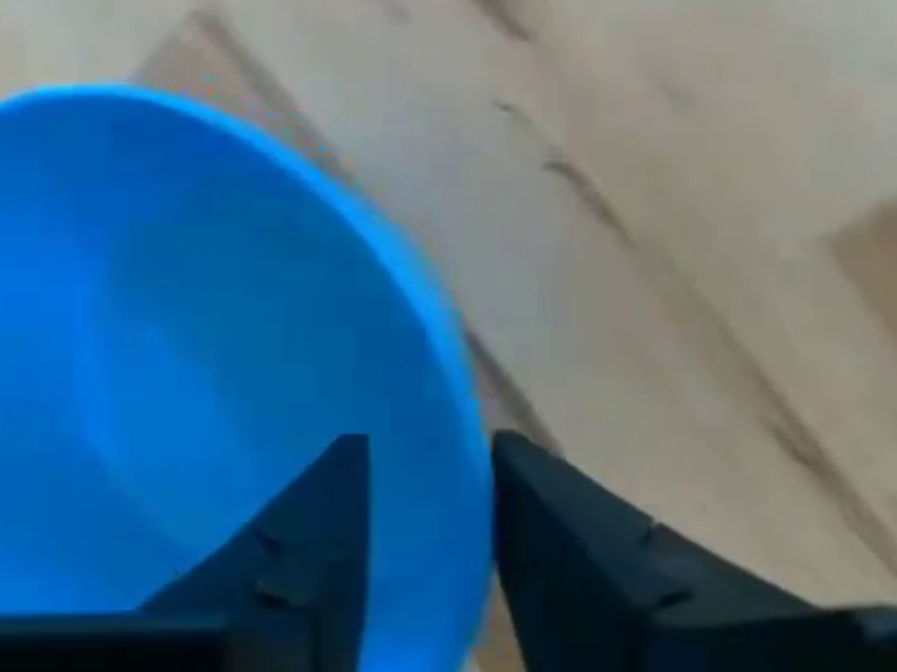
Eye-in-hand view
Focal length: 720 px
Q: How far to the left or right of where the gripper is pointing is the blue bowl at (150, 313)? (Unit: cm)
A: 5.2cm to the left to line up with the blue bowl at (150, 313).
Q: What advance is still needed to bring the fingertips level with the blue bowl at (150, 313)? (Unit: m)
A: About 0.035m, forward only.
